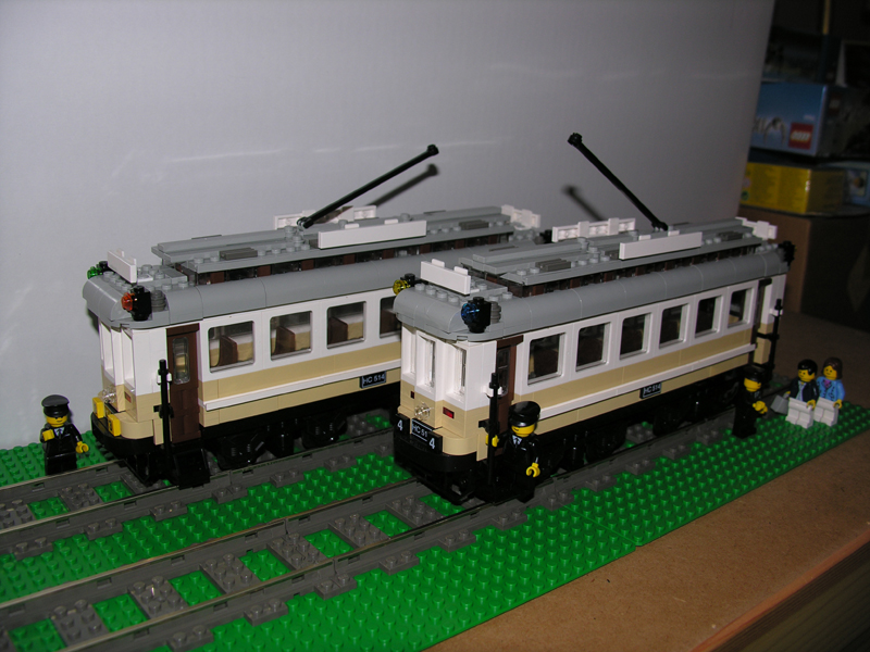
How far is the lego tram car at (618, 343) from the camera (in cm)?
47.8
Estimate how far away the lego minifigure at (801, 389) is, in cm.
52.7
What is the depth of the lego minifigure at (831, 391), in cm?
53.0
